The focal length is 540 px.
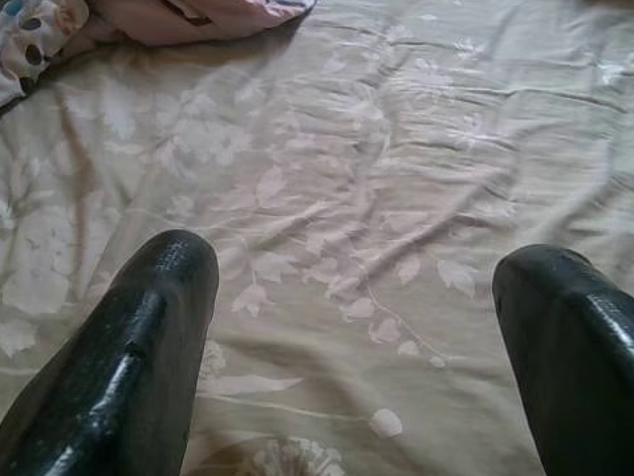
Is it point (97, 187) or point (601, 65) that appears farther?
point (601, 65)

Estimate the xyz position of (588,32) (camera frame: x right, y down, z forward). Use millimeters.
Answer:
(389, -296, 762)

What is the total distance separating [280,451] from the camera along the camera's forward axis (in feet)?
1.17

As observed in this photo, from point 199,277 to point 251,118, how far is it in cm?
50.7

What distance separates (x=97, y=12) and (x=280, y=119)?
0.24m

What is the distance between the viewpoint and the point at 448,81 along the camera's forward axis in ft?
2.16

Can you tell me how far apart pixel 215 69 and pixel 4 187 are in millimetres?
268

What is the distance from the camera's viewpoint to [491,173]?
1.806ft

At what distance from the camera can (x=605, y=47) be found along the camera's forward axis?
74.1 centimetres

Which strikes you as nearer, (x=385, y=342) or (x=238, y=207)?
(x=385, y=342)

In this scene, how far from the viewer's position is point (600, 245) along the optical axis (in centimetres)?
49.0

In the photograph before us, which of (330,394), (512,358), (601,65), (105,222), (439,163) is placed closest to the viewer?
(512,358)

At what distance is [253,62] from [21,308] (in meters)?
0.39

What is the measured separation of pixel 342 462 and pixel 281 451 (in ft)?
0.14

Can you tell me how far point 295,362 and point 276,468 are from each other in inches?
2.95

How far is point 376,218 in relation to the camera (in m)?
0.50

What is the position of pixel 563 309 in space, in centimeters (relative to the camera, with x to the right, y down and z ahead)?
(3.5, 1.0, 7.6)

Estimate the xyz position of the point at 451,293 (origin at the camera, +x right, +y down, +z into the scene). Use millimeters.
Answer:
(111, 47, 445)

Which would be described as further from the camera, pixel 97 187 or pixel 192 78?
pixel 192 78

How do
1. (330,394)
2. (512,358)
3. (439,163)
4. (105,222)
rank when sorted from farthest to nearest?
(439,163) > (105,222) > (330,394) > (512,358)

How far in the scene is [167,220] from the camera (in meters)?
0.47

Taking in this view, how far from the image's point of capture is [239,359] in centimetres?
39.2

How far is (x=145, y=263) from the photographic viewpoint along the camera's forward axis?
0.287 ft
